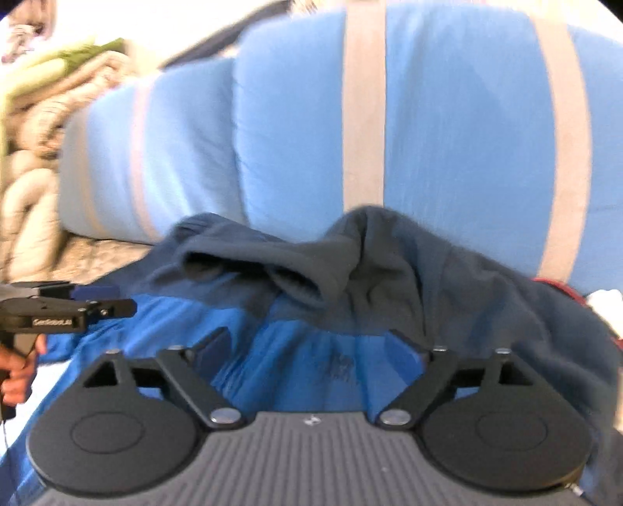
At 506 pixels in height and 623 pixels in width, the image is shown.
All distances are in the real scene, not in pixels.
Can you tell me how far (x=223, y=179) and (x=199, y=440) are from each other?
1.366 ft

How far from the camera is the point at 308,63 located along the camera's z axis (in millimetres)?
282

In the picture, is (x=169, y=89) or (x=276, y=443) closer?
(x=276, y=443)

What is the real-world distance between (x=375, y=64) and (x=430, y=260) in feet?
0.700

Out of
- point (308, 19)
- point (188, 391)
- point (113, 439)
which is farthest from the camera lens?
point (308, 19)

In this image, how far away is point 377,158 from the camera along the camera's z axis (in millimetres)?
287

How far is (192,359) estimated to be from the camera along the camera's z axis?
9.2 cm

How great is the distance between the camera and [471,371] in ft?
0.249

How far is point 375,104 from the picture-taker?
265 millimetres

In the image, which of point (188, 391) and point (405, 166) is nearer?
point (188, 391)

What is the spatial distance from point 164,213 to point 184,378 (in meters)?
0.461

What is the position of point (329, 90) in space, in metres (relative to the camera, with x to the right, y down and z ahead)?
(0.020, -0.197, 0.283)

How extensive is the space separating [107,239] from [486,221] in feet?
2.607

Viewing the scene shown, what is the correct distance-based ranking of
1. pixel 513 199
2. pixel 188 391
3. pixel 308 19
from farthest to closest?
1. pixel 308 19
2. pixel 513 199
3. pixel 188 391

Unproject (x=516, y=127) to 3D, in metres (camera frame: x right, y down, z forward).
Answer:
(0.200, -0.135, 0.206)

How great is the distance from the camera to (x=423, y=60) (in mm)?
225

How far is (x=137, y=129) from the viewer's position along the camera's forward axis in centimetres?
41.6

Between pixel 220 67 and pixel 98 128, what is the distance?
31.9 cm

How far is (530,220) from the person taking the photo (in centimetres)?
23.2

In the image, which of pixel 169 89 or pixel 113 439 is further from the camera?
pixel 169 89

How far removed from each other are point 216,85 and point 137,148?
0.624ft

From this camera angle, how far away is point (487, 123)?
22.0 cm

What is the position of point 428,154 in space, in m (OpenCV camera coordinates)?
(0.117, -0.111, 0.260)
